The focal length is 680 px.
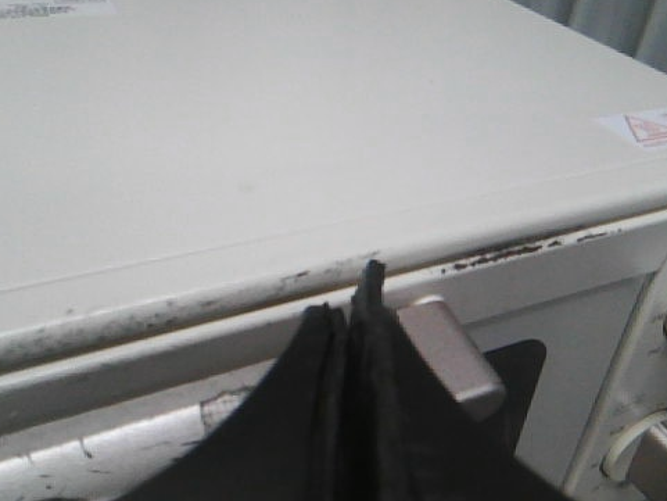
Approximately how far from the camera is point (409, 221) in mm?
154

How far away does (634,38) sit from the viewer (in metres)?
0.746

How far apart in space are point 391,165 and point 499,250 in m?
0.036

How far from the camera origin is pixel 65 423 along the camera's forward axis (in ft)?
0.404

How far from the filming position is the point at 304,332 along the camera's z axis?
114 mm

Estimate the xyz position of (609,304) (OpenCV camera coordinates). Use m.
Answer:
(0.082, 0.016, 0.202)

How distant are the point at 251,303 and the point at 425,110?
10.1cm

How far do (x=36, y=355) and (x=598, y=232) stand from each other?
13.2cm

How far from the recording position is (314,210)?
0.155 metres

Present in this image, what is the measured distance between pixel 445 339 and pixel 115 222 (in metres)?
0.074

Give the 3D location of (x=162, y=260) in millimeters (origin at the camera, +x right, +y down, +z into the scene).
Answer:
(-34, 2, 137)

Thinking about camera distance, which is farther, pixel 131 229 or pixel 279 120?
pixel 279 120

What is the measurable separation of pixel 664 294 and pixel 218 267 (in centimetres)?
14.6

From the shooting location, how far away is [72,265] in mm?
133

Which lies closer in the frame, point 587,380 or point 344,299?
point 344,299

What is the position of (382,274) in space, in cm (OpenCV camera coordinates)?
(1.0, 0.5, 14.2)

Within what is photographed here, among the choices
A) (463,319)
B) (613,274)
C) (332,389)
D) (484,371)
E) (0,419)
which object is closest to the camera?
(332,389)

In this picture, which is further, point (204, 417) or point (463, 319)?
point (463, 319)

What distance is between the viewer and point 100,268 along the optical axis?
133 millimetres

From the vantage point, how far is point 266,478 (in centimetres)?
6.8

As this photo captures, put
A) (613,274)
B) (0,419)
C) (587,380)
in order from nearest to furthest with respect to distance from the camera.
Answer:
1. (0,419)
2. (613,274)
3. (587,380)

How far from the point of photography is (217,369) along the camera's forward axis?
0.442 feet
